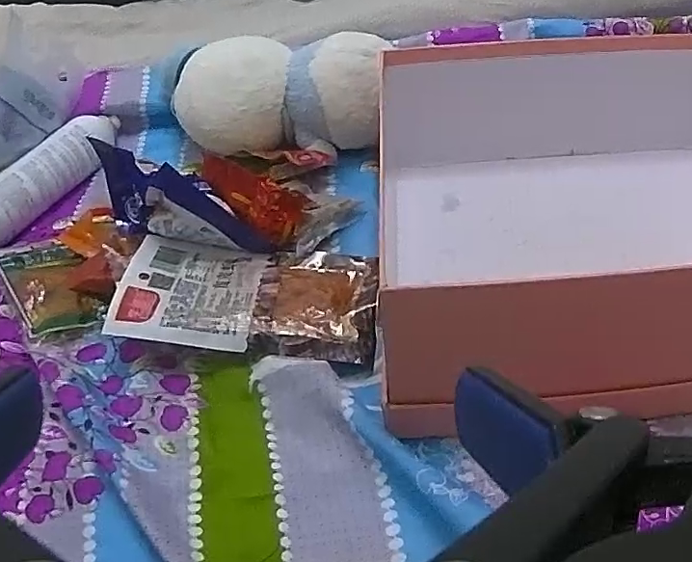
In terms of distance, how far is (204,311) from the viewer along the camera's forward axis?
48.1 centimetres

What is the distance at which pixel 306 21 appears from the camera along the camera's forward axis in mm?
804

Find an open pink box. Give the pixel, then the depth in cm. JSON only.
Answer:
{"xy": [625, 322], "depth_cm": 35.8}

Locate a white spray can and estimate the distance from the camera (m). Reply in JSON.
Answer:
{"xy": [32, 182], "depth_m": 0.629}

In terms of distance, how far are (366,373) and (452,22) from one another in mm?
479

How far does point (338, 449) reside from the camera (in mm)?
422

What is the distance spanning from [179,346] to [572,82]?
1.292 feet

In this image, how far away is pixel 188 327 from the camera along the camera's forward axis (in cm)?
46.9

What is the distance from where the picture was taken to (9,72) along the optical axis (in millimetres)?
609

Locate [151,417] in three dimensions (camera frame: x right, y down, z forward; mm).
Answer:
(-122, 89, 441)

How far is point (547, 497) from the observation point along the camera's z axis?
0.074 meters

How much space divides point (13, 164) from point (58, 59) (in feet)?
0.437

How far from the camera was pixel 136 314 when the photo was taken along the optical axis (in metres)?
0.473

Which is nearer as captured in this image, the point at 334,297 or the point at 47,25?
the point at 334,297

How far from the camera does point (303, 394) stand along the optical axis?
1.486 feet

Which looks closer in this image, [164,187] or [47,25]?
[164,187]

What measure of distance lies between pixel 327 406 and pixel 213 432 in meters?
0.073

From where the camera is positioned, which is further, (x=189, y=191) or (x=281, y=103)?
(x=281, y=103)

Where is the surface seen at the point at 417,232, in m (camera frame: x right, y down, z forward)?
(0.058, -0.038, 0.576)
